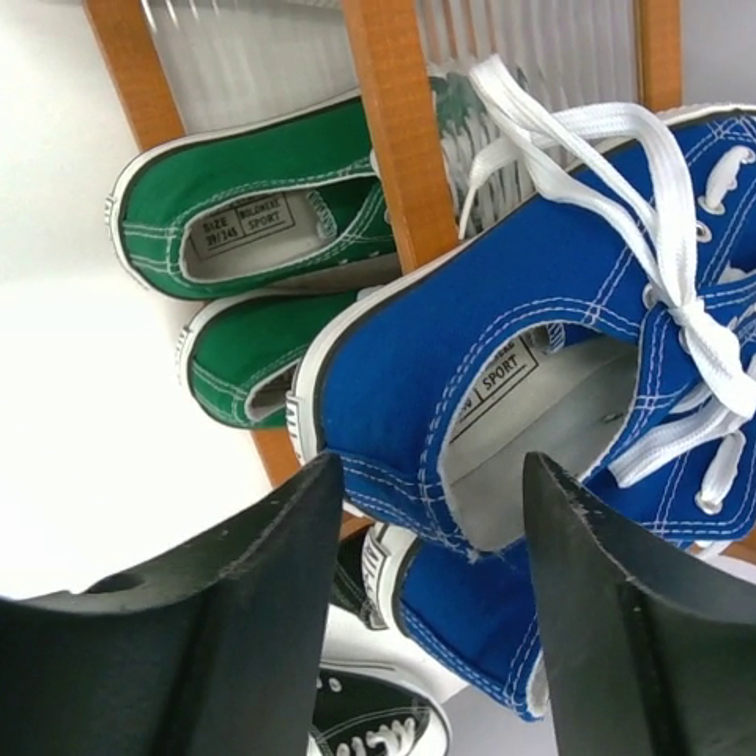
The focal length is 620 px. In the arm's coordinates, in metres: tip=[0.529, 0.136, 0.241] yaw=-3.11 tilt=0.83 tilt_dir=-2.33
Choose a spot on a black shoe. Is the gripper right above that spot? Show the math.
Black shoe: pixel (369, 715)
Where the gripper would land: (210, 337)
Error right in the image ~ 0.075 m
Error up in the image ~ -0.267 m
Image right, in the arm's axes = (cos(yaw), sin(yaw)) = (cos(-3.11), sin(-3.11)) = (-1.000, -0.032)
Image up, in the arm's axes = (-sin(yaw), cos(yaw)) = (0.032, -1.000)
Move = error right * image right + error up * image up = 0.075 * (-1.000, -0.032) + (-0.267) * (0.032, -1.000) = (-0.084, 0.265) m
New position = tip + move = (0.529, 0.136) + (-0.084, 0.265) = (0.445, 0.401) m
Distance to move = sqrt((-0.084)**2 + 0.265**2) = 0.278 m
Lined up (within 0.02 m)? 0.278 >= 0.02, so no
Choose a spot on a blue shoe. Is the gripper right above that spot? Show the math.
Blue shoe: pixel (438, 378)
Where the gripper would land: (210, 337)
Error right in the image ~ 0.004 m
Error up in the image ~ 0.022 m (measured parallel to the ground, though from here the point appears below the landing spot)
Image right, in the arm's axes = (cos(yaw), sin(yaw)) = (cos(-3.11), sin(-3.11)) = (-1.000, -0.032)
Image up, in the arm's axes = (-sin(yaw), cos(yaw)) = (0.032, -1.000)
Move = error right * image right + error up * image up = 0.004 * (-1.000, -0.032) + 0.022 * (0.032, -1.000) = (-0.003, -0.022) m
New position = tip + move = (0.529, 0.136) + (-0.003, -0.022) = (0.526, 0.114) m
Distance to move = sqrt((-0.003)**2 + (-0.022)**2) = 0.022 m
Lined up (within 0.02 m)? 0.022 >= 0.02, so no
